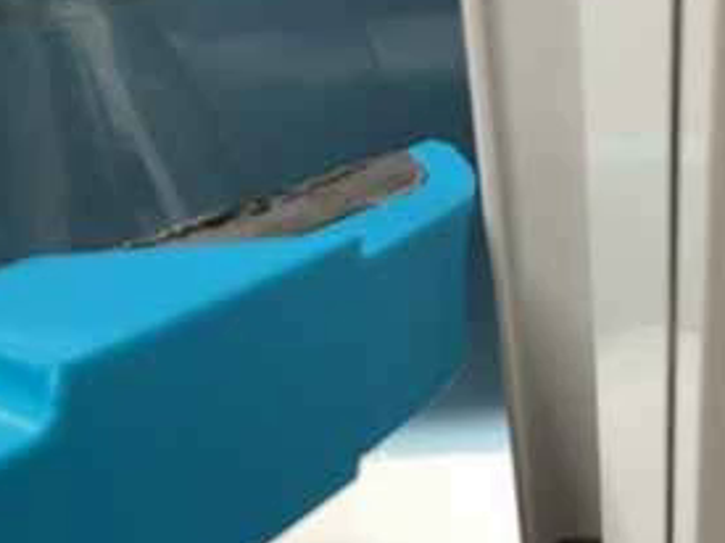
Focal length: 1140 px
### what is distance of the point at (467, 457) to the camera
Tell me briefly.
Roughly 11.1 inches from the viewpoint.

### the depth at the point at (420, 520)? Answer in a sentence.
It's roughly 10.4 inches from the lens.

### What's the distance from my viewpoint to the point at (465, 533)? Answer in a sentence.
It's about 10.2 inches away.

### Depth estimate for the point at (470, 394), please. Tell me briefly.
Close to 11.6 inches.

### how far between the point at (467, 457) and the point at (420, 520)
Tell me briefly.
1.0 inches or so.

